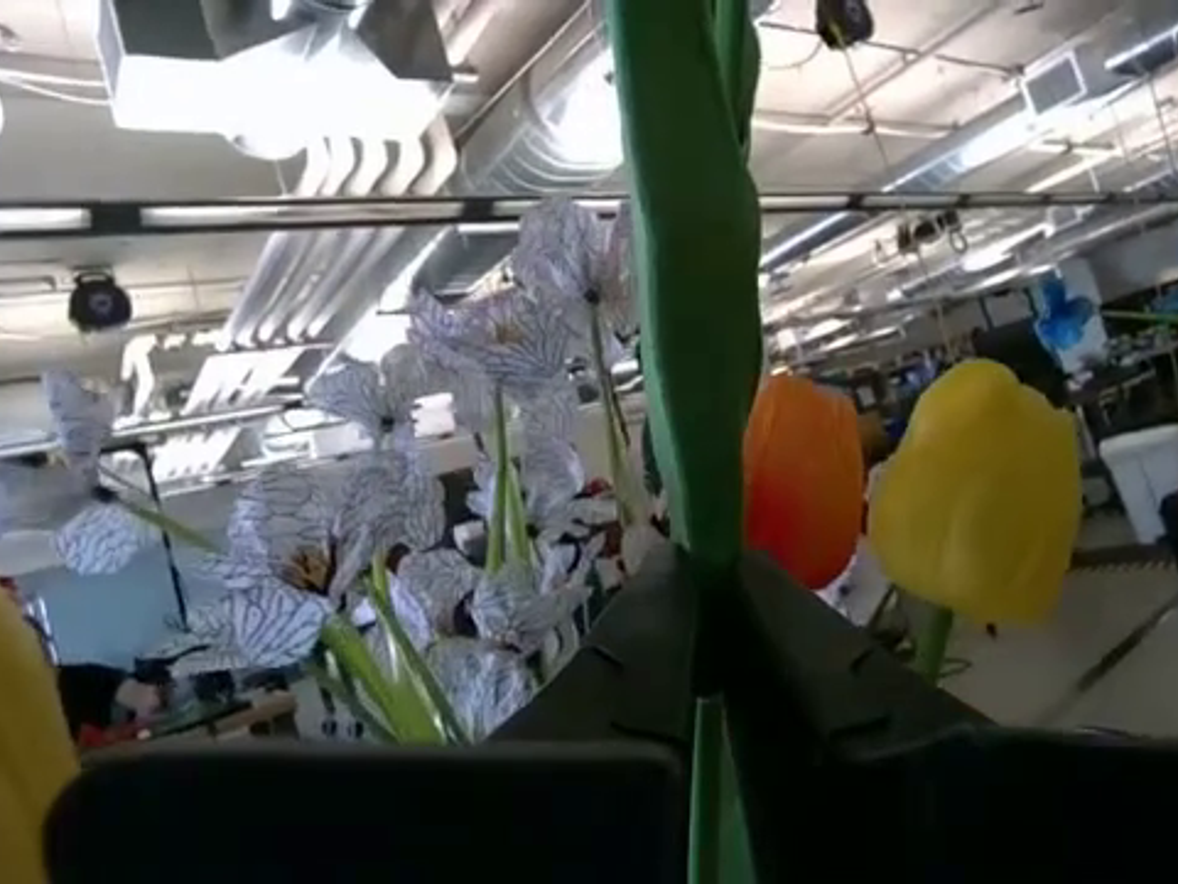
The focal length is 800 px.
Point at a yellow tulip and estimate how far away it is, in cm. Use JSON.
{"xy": [977, 504], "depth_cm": 14.1}
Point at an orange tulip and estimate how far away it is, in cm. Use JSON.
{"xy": [803, 430], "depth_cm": 15.4}
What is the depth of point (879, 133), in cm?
495.0
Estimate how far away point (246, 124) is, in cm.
260.4
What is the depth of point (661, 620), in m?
0.08
